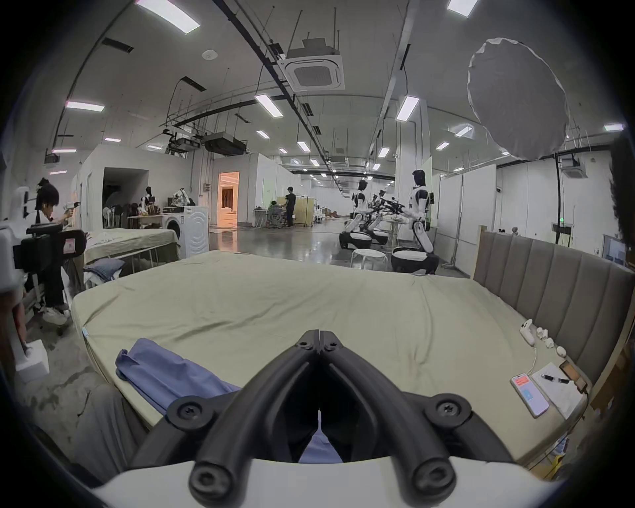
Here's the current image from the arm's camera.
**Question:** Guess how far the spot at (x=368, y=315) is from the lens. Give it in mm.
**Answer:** 605

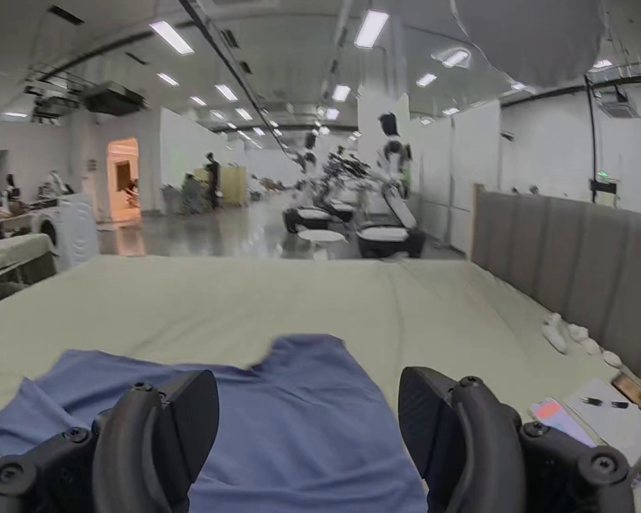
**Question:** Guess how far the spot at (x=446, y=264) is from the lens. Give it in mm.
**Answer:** 1141

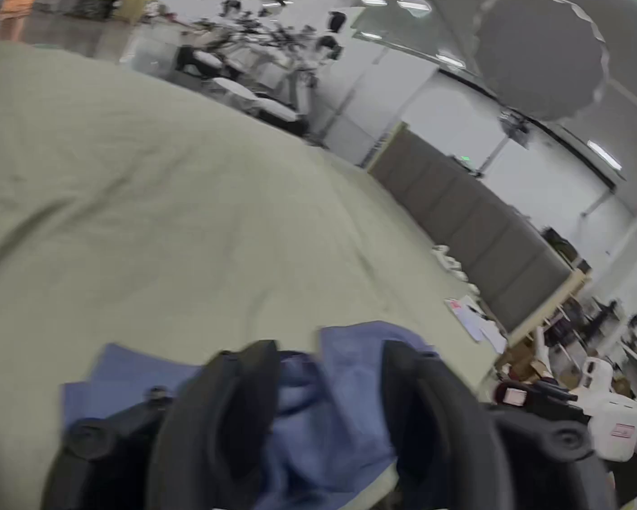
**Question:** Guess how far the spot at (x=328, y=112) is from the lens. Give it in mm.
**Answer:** 3455

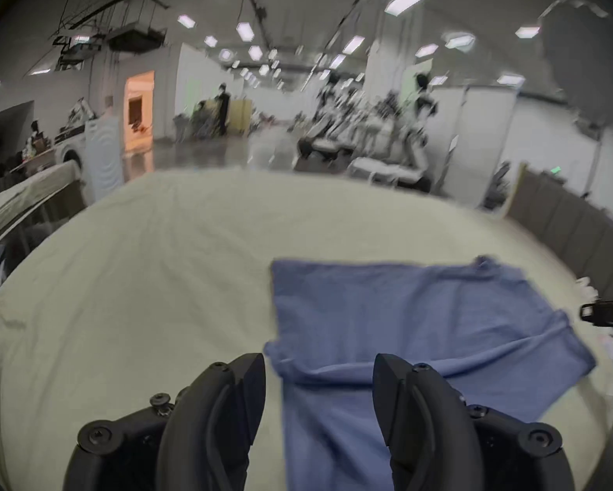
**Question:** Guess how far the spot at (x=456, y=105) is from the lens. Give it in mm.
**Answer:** 2519

